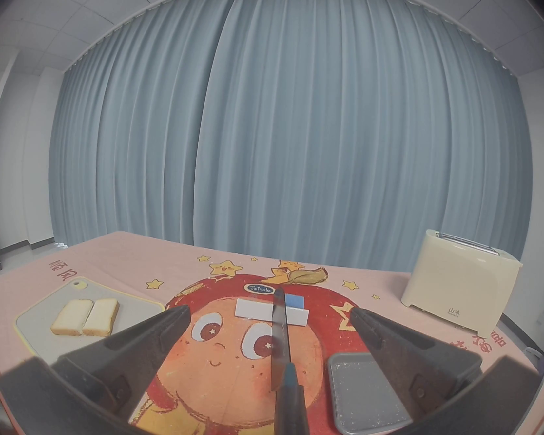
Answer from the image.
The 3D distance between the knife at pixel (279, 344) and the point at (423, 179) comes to 118 cm.
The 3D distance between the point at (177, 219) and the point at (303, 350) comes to 110 cm.
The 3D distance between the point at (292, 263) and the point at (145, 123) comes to 137 cm.
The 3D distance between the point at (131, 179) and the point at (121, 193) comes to 19 cm.
